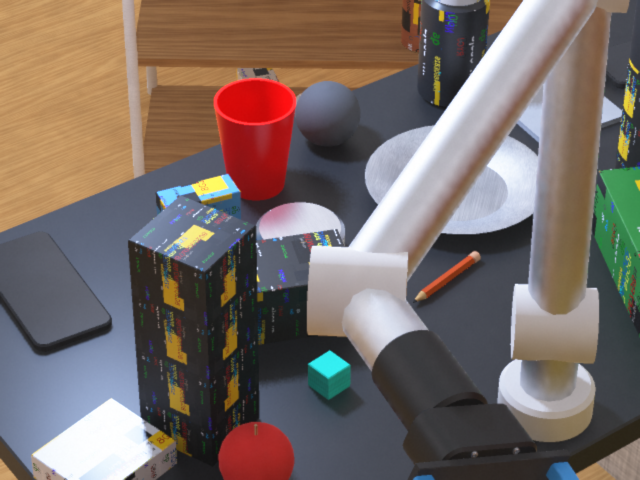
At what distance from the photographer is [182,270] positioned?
4.745 ft

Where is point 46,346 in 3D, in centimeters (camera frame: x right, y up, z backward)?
(-24.3, -9.5, -167.0)

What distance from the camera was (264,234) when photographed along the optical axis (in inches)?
69.01

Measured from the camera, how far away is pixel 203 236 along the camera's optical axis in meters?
1.47

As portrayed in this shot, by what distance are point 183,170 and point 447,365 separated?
711 millimetres

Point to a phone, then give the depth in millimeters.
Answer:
(48, 293), 1725 millimeters

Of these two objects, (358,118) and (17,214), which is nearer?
(358,118)

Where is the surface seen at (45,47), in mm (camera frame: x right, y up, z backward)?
(-530, 372, -3623)

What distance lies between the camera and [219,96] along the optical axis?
182.1cm

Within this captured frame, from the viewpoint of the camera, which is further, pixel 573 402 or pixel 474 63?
pixel 474 63

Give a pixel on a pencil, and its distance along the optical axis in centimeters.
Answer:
(448, 276), 174.8 centimeters

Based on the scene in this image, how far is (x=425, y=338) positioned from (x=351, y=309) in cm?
6.3

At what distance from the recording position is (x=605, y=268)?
5.815 ft

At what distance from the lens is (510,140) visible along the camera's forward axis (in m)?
1.90

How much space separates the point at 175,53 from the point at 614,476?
1.03 meters

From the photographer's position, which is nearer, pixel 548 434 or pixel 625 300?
pixel 548 434

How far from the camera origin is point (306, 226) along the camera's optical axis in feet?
5.78

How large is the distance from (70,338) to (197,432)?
0.630 feet

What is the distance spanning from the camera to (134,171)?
326.9cm
